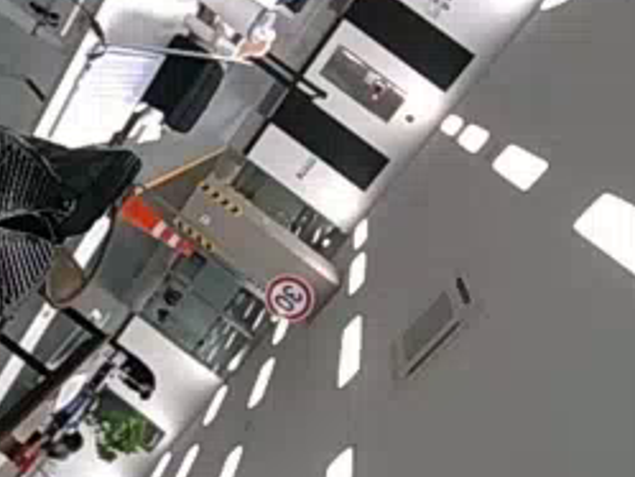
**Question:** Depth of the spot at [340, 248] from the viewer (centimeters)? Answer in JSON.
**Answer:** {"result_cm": 984.8}

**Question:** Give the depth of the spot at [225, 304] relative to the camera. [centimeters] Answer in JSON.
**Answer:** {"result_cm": 1140.6}

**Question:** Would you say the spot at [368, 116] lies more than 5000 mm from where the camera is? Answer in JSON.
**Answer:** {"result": true}

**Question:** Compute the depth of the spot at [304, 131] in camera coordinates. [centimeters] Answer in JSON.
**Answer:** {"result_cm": 945.3}

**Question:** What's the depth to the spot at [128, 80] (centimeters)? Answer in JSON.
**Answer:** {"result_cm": 126.4}

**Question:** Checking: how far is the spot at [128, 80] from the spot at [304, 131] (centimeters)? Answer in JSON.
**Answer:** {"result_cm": 831.9}

